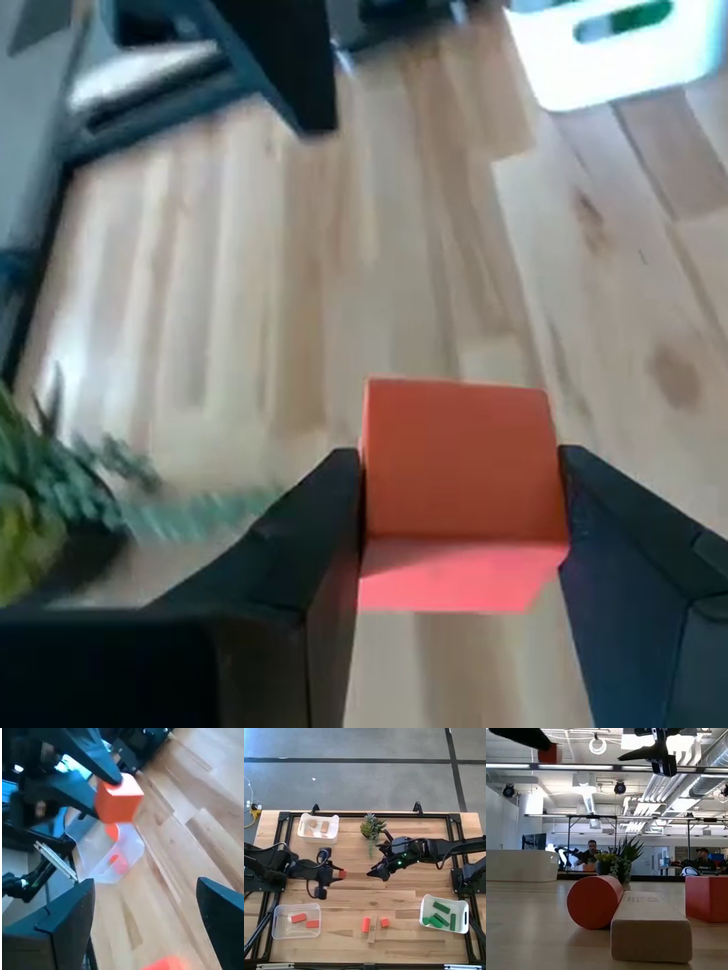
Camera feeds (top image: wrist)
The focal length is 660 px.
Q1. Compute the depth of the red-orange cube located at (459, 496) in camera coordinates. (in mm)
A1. Maybe 93 mm.

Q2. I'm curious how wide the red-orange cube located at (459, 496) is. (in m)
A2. 0.029 m, roughly.

